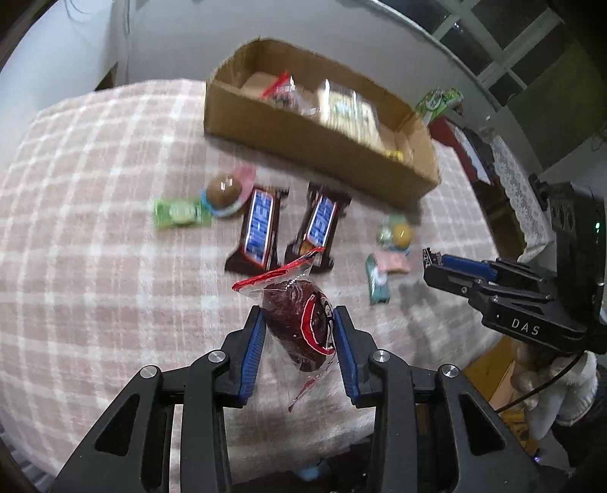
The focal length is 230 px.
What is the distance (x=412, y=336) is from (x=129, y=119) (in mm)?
386

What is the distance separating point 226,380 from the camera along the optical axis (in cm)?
6.9

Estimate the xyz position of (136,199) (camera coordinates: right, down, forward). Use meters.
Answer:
(-0.137, -0.044, 0.159)

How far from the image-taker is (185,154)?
188mm

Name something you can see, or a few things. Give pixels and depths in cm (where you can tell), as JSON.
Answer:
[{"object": "clear red-edged wrapper", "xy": [304, 326]}, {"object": "brown jelly cup", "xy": [224, 188], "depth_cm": 17.1}]

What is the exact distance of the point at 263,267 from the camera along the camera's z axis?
0.17m

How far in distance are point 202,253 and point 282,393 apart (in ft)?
0.40

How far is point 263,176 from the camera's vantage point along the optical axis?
0.691 feet

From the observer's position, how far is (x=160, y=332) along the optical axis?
13.4 cm

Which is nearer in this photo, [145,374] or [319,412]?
[145,374]

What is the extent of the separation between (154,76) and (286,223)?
0.73m

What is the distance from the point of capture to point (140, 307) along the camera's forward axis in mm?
134

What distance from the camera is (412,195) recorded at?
0.781 feet

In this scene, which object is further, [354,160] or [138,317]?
[354,160]

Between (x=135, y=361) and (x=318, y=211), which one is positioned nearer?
(x=135, y=361)

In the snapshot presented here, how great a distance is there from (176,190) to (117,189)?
0.06m

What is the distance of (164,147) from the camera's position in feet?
0.60

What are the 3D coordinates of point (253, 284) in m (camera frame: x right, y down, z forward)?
(-0.023, 0.017, 0.116)
